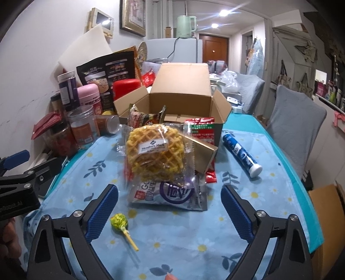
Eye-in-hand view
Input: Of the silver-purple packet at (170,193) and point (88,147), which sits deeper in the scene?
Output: Point (88,147).
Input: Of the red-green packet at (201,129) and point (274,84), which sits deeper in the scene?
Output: Point (274,84).
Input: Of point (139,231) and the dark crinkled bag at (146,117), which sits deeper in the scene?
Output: The dark crinkled bag at (146,117).
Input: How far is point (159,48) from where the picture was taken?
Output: 93.3 centimetres.
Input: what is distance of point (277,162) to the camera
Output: 27.0 centimetres.
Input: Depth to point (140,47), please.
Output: 62.8 centimetres.
